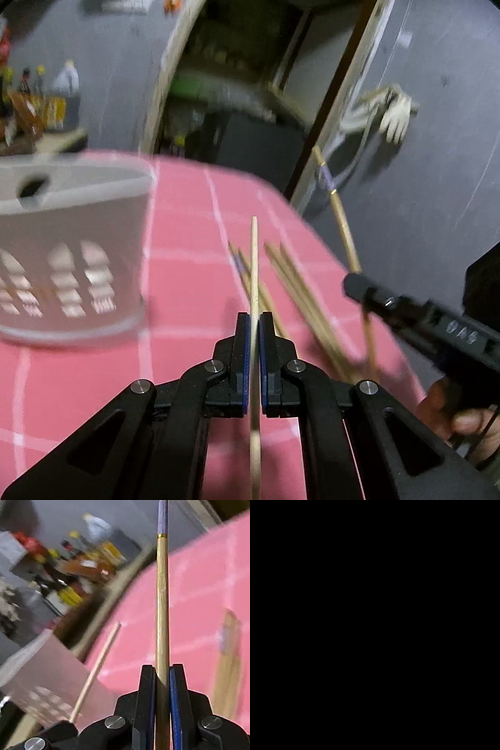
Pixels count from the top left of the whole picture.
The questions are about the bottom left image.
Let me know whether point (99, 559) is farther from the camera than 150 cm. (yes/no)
No.
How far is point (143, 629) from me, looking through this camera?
That's 40.2 cm.
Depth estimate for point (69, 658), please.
I'd estimate 26.0 cm.
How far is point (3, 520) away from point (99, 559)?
58.5 cm or so.
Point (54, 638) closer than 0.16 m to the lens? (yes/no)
No.
